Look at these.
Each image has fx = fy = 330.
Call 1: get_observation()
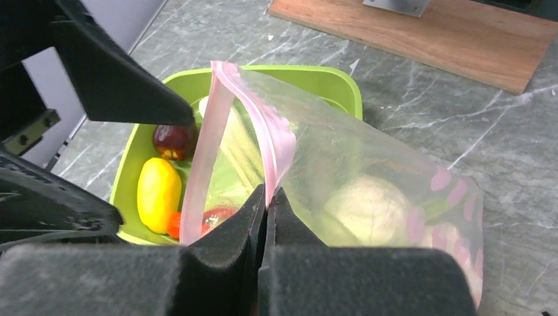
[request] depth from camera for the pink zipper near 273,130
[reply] Estimated at 0.128 m.
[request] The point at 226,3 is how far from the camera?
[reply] The camera is 0.678 m from the point at 226,3.
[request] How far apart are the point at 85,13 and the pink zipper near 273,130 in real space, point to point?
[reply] Roughly 0.148 m in a straight line.
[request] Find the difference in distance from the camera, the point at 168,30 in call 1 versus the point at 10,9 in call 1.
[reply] Estimated 0.548 m.
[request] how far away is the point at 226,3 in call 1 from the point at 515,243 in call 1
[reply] My estimate is 0.650 m.
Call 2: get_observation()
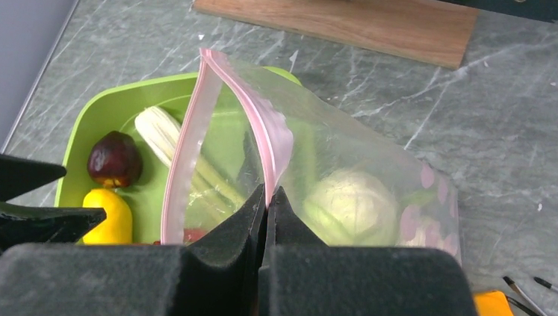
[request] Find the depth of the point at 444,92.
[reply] The depth is 0.417 m.
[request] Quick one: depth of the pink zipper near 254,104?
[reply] 0.148 m or so.
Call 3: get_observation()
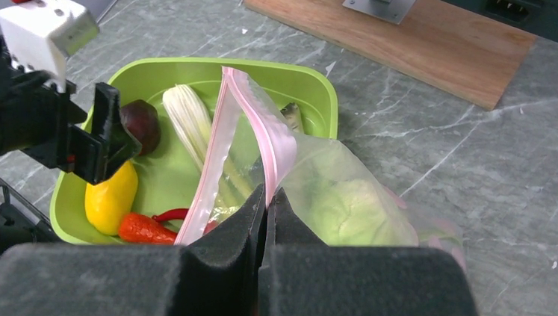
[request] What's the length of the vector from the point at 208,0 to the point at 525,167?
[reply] approx 0.585 m
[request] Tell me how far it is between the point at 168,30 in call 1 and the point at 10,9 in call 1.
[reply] Close to 0.595 m.
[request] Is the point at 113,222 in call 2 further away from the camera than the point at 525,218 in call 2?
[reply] yes
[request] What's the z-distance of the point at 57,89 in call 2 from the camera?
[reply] Approximately 0.619 m.
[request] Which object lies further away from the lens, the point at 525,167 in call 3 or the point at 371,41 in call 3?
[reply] I'd go with the point at 371,41 in call 3.
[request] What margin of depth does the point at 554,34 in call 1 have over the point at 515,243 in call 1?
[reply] The point at 554,34 in call 1 is 0.056 m farther back.
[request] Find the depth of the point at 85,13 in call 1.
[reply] About 0.189 m from the camera.
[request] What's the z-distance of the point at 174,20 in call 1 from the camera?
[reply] Maybe 0.722 m.
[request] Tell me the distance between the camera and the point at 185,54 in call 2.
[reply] It's 0.553 m away.
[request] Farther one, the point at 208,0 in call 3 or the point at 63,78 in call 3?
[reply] Probably the point at 208,0 in call 3.
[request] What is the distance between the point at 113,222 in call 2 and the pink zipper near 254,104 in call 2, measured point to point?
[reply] Best guess: 0.390 m.
